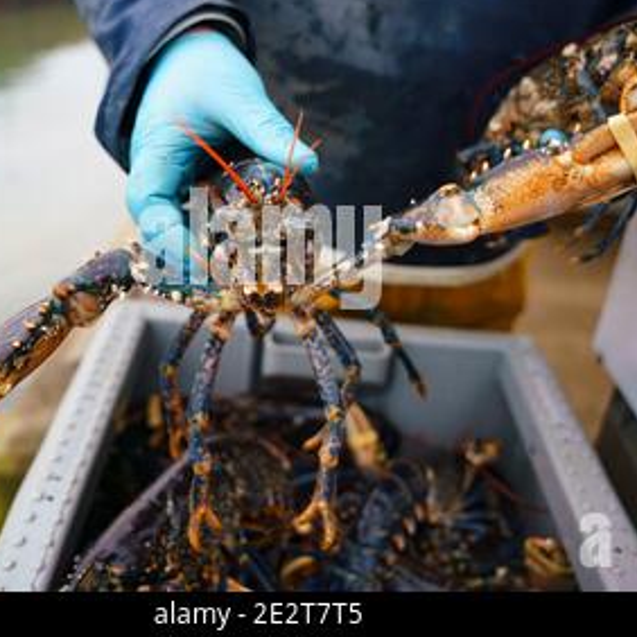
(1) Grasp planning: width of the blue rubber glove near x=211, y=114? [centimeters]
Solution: ~11.1 cm
